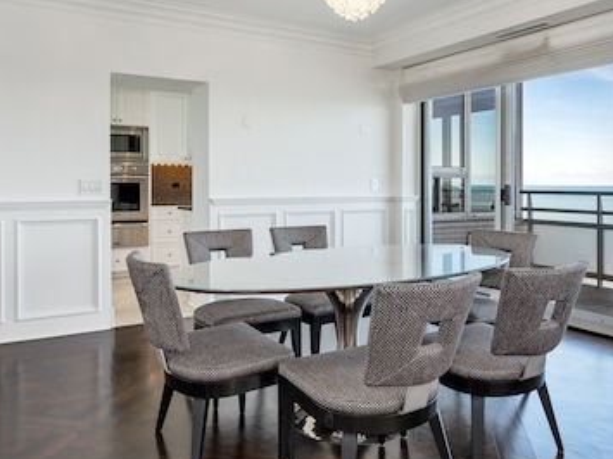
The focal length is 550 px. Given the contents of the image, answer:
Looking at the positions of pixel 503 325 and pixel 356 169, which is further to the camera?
pixel 356 169

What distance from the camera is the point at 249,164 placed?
16.3 feet

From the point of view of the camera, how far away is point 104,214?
4.27 metres

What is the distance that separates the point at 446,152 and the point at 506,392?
3.88 meters

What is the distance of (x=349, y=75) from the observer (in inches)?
216

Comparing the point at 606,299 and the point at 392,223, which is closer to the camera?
the point at 606,299

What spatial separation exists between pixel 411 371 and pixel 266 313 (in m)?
1.24

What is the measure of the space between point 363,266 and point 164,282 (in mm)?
986

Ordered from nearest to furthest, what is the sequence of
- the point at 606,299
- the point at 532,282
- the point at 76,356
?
the point at 532,282
the point at 76,356
the point at 606,299

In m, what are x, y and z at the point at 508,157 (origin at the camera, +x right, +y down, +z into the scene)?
(1.81, -0.65, 4.99)

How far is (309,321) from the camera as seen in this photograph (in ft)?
10.1

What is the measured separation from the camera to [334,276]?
2357 mm

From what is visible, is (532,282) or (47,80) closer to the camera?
(532,282)

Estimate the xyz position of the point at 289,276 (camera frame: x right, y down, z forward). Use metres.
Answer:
(-0.08, 0.20, 2.36)

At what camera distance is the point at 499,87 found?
16.2 feet

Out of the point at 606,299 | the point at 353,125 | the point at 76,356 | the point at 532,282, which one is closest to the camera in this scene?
the point at 532,282

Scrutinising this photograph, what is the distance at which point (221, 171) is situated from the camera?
15.9ft

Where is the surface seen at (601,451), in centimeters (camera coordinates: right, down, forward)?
(124, 93, 245)

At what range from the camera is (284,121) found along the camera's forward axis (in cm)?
514

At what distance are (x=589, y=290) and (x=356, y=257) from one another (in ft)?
8.43

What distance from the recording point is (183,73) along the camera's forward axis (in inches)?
179

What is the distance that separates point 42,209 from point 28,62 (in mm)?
1083

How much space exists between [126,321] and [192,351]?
252 cm
